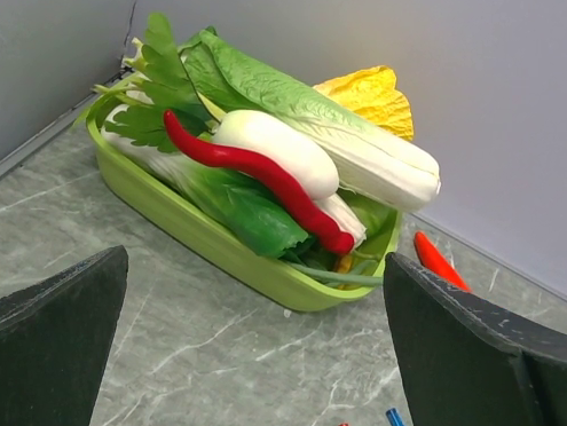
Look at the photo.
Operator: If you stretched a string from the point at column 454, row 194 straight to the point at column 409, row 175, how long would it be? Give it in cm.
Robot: They're about 27.0 cm apart.
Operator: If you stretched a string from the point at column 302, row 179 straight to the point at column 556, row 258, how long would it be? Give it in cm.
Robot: They're about 53.5 cm apart.
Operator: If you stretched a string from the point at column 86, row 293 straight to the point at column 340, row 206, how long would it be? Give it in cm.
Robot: They're about 37.9 cm apart.
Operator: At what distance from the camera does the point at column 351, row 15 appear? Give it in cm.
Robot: Estimated at 56.9 cm.
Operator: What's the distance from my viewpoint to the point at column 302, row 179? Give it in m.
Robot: Maybe 0.399 m.
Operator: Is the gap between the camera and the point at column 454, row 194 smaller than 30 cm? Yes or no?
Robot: no
